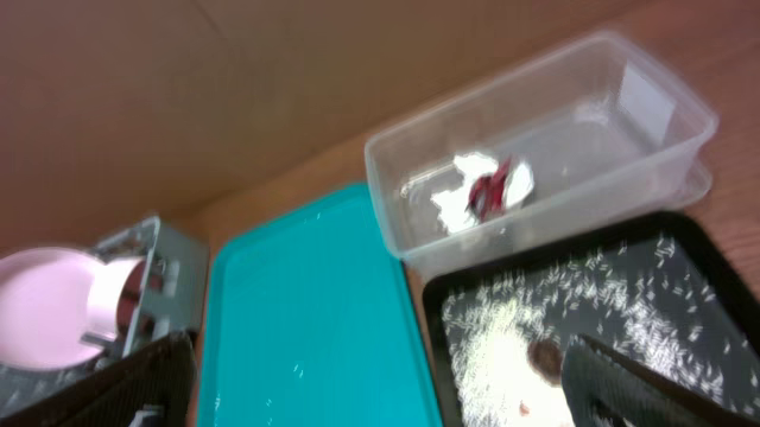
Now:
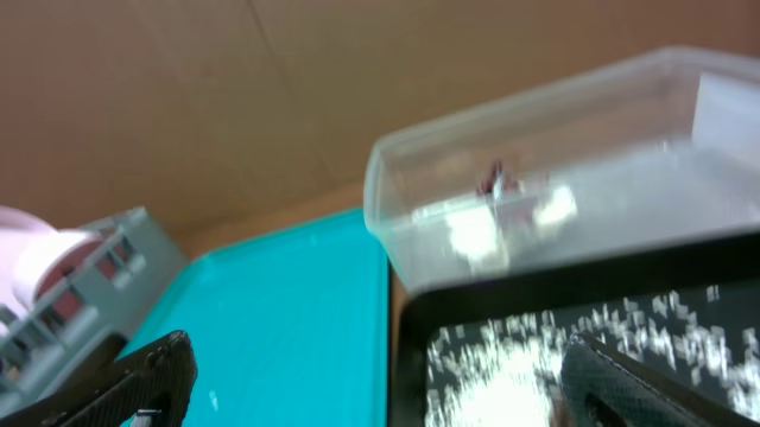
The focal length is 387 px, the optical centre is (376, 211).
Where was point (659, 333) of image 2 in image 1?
[590, 286]
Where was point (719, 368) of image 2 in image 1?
[621, 307]
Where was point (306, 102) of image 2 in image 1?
[277, 86]
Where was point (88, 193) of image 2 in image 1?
[80, 202]
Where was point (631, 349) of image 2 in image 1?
[572, 299]
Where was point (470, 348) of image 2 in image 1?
[472, 309]
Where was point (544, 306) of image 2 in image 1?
[518, 273]
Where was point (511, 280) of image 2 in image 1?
[494, 263]
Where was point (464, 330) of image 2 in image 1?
[465, 295]
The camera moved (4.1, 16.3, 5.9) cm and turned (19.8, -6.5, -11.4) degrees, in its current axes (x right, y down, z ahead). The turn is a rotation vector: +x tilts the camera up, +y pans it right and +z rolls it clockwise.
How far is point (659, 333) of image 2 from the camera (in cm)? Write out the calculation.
In image 1: (590, 286)
Lens distortion: small
With the camera's turn undone = (590, 286) rotated by (-19.8, 6.5, 11.4) degrees = (656, 515)
Disparity in y = 515 − 333 = 182 px
Pixels from centre = 515 − 211 = 304 px
Depth = (focal length × move down − pixels from centre × move ahead) / disparity = (387 × 16.3 − 304 × 5.9) / 182 = (6308.1 − 1793.6) / 182 = 4514.5 / 182 = 24.8 cm
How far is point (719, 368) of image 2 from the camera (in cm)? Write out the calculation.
In image 1: (621, 307)
Lens distortion: small
With the camera's turn undone = (621, 307) rotated by (-19.8, 6.5, 11.4) degrees = (701, 559)
Disparity in y = 559 − 368 = 191 px
Pixels from centre = 559 − 211 = 348 px
Depth = (focal length × move down − pixels from centre × move ahead) / disparity = (387 × 16.3 − 348 × 5.9) / 191 = (6308.1 − 2053.2) / 191 = 4254.9 / 191 = 22.3 cm
